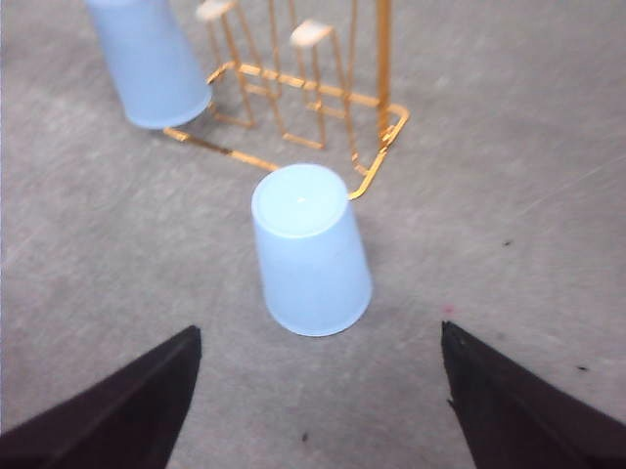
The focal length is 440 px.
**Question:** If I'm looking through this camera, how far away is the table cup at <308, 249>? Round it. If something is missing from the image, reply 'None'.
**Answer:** Looks like 25cm.

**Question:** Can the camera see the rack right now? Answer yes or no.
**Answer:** Yes

